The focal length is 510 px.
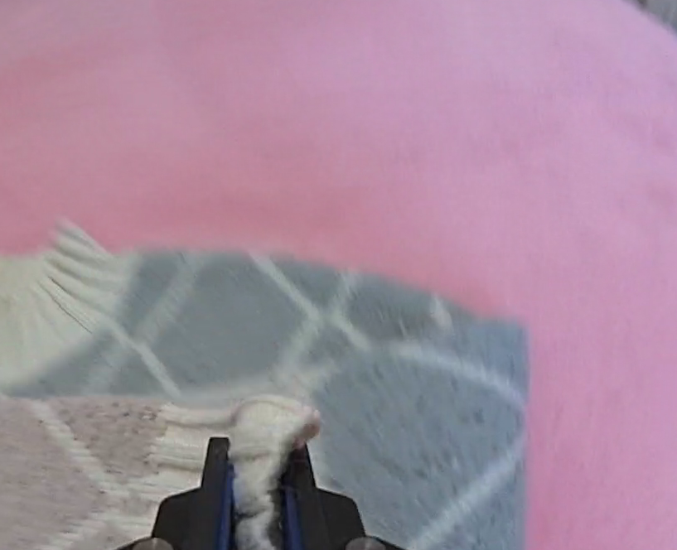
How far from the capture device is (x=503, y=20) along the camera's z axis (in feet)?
1.395

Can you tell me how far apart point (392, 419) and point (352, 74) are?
27.6 cm

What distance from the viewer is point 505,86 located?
1.120 feet

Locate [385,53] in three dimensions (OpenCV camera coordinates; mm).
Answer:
(43, -180, 384)

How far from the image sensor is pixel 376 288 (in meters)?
0.210

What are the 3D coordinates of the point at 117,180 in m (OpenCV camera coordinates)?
(-0.141, -0.063, 0.301)

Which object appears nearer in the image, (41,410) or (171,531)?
(171,531)

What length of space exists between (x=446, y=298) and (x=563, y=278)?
7.0 centimetres

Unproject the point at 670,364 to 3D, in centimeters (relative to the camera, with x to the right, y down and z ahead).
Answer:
(15.4, 3.6, 19.2)

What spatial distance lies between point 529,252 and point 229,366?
15.2 cm

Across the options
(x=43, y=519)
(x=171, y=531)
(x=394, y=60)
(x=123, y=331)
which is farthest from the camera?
(x=394, y=60)

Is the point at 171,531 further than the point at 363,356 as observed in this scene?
No

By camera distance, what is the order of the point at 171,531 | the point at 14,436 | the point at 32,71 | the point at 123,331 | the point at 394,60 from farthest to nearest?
the point at 32,71 → the point at 394,60 → the point at 123,331 → the point at 14,436 → the point at 171,531

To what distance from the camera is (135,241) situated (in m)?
0.261

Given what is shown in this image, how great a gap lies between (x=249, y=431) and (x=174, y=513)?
0.031 meters

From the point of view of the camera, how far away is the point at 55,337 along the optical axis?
0.218m

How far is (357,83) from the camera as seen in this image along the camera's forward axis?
1.156 ft

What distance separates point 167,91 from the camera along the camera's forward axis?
37.8 centimetres

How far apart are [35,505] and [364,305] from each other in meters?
0.151

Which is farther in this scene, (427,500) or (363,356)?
(363,356)

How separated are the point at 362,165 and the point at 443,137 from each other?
0.057m

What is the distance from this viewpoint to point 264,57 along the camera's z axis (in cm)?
39.8

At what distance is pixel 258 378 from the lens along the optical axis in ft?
0.638
